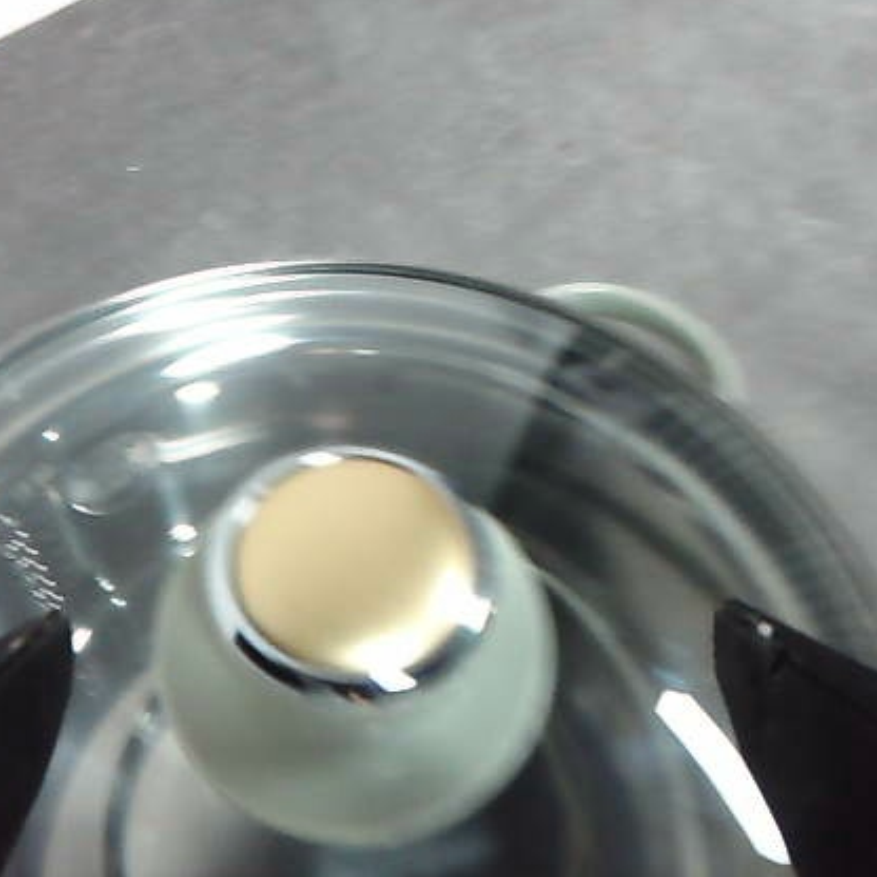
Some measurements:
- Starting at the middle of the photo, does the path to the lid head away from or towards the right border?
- away from
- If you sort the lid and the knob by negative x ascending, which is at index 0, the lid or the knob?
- the knob
